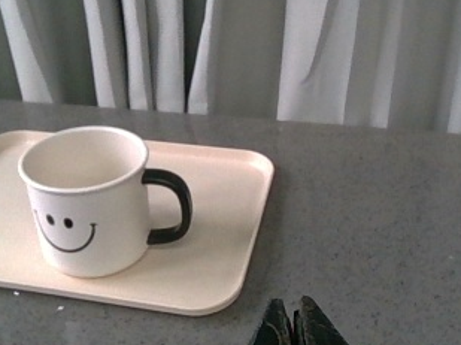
Which way, left or right, would the handle travel in the picture if someone kicked it straight at the mug? left
Which side of the image centre is crowded by the mug, left or right? left
